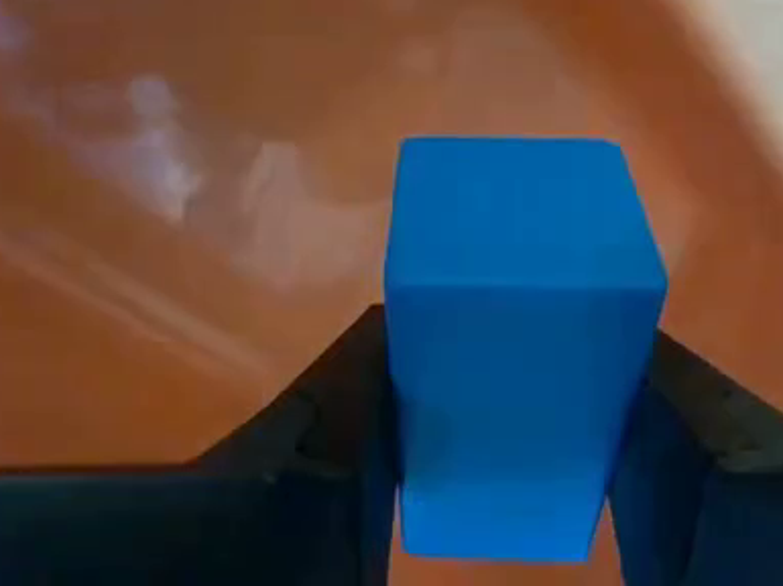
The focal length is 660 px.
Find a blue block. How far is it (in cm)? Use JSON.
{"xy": [521, 263], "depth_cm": 7.1}
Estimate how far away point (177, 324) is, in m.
0.166
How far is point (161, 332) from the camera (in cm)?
16.6
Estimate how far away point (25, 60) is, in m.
0.129
